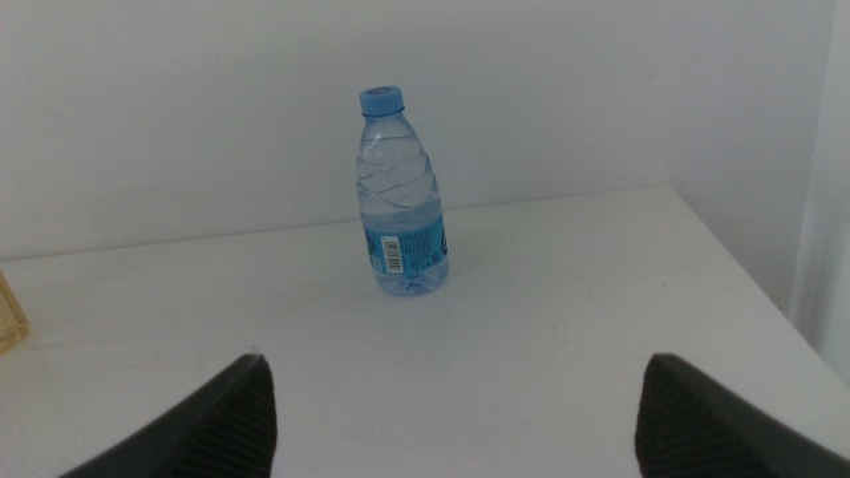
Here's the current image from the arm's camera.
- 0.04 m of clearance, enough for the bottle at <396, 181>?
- No.
